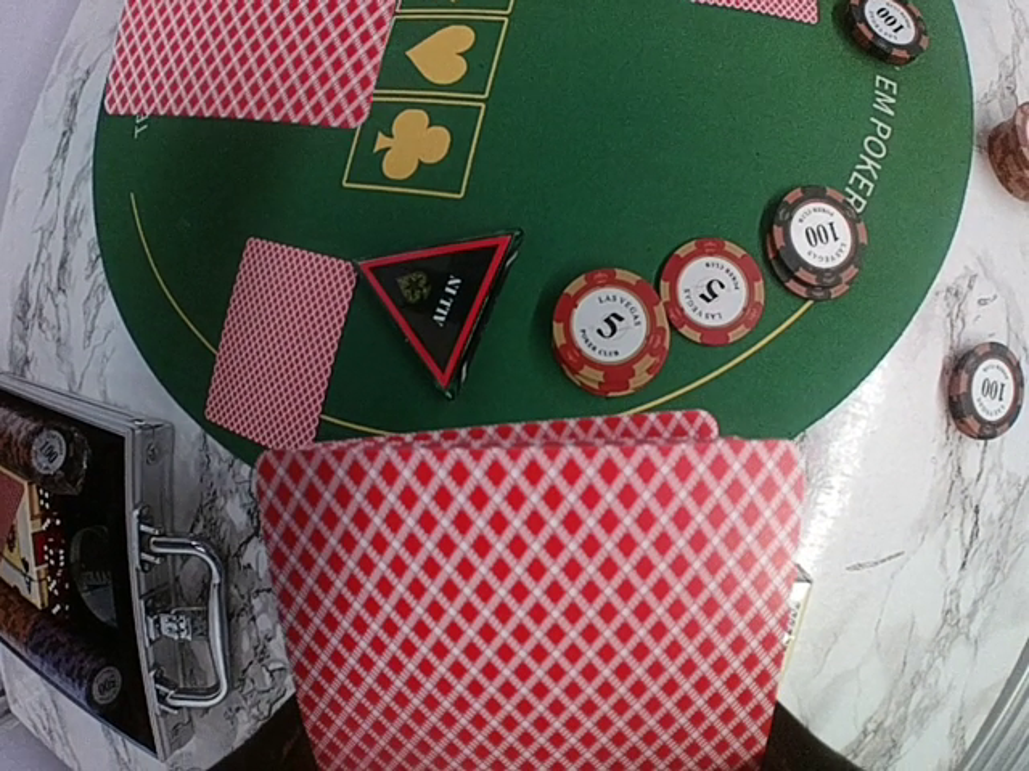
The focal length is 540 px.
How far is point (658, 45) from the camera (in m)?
0.19
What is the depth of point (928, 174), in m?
0.17
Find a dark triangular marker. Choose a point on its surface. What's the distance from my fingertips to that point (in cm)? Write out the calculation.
Where the fingertips would meet: at (529, 678), depth: about 9.3 cm
Dark triangular marker: at (438, 293), depth: about 19.8 cm
Ahead = object depth - fingertip depth = 19.8 - 9.3 = 10.5 cm
Right of the fingertips: about -3.3 cm
Down from the fingertips: about -9.2 cm
Distance = sqrt(ahead^2 + right^2 + down^2) = sqrt(10.5^2 + (-3.3)^2 + (-9.2)^2) = 14.3 cm
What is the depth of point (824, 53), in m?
0.18
